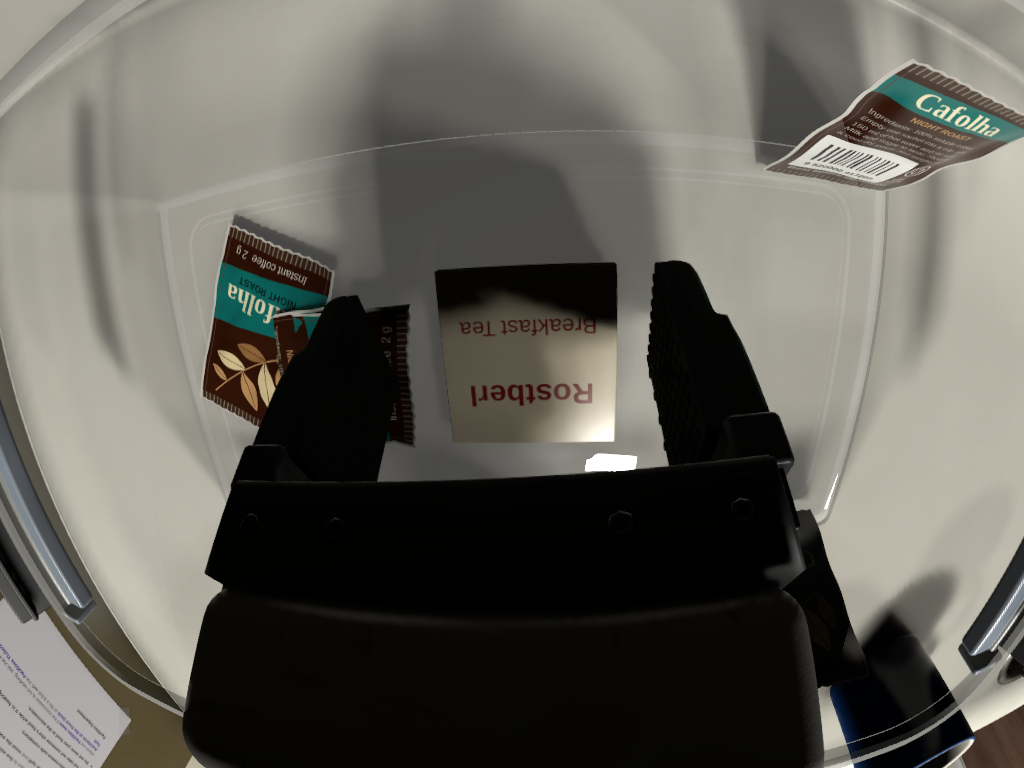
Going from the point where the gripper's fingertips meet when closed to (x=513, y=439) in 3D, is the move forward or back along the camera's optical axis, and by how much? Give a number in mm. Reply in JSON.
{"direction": "forward", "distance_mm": 34}

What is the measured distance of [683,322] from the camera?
3.75 inches

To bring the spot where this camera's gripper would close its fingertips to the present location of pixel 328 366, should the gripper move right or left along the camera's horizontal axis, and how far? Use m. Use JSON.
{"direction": "left", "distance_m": 0.043}

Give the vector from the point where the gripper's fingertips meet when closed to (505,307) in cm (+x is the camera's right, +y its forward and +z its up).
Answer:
(-0.2, 1.7, 0.9)

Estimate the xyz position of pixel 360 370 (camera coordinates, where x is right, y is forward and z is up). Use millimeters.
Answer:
(-41, 121, 4)

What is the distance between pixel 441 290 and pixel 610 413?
7.0 centimetres

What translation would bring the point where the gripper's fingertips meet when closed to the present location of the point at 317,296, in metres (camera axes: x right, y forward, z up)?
(-0.069, 0.024, 0.015)

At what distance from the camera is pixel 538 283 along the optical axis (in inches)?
5.66

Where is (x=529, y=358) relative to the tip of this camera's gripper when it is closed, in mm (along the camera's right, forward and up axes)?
(6, 23, -7)

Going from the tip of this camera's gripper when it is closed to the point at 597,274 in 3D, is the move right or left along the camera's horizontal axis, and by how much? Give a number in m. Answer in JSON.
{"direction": "right", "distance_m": 0.027}

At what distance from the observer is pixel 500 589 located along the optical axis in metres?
0.058

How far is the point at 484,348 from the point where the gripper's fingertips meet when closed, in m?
0.025

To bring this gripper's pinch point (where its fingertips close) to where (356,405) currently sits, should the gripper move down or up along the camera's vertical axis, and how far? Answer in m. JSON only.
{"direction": "down", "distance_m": 0.021}

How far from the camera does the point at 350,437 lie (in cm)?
11.1

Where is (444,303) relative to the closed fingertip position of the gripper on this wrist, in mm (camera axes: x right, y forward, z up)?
(-22, 19, 10)

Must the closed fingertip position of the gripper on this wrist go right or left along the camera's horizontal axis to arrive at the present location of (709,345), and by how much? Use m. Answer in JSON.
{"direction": "right", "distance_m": 0.040}

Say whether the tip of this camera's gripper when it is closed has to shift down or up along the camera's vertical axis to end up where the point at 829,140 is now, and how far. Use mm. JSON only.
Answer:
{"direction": "up", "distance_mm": 49}

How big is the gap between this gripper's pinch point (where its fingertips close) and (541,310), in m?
0.021

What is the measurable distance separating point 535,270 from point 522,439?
0.059 metres

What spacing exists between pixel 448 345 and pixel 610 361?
54mm
